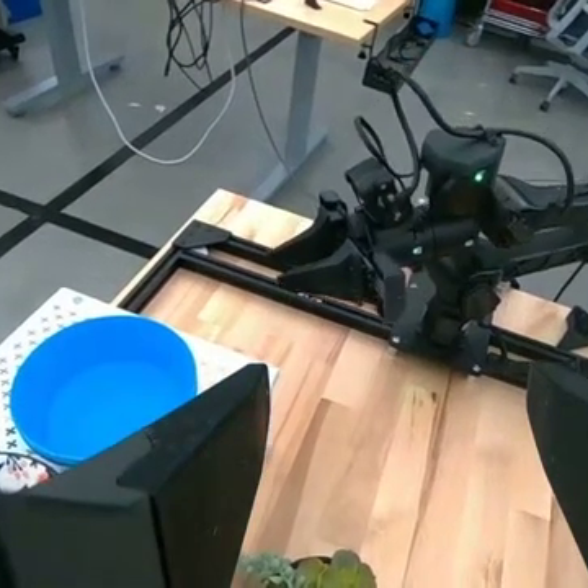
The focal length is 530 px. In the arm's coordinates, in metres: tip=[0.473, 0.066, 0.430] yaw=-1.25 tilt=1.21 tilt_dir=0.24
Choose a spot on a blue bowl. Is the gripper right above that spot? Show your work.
Blue bowl: pixel (106, 378)
Going straight down, the gripper lands: below the picture
Error right in the picture ≈ -0.157 m
Error up in the picture ≈ 0.201 m
Picture right, in the arm's axes = (cos(yaw), sin(yaw)) = (cos(-1.25), sin(-1.25)) = (0.315, -0.949)
Picture up, in the arm's axes = (-sin(yaw), cos(yaw)) = (0.949, 0.315)
Move = error right * picture right + error up * picture up = -0.157 * (0.315, -0.949) + 0.201 * (0.949, 0.315) = (0.141, 0.212) m
Goal = tip + move = (0.473, 0.066) + (0.141, 0.212) = (0.614, 0.278) m
Distance to move = sqrt(0.141^2 + 0.212^2) = 0.255 m
Lined up (within 0.02 m)? 0.255 >= 0.02, so no
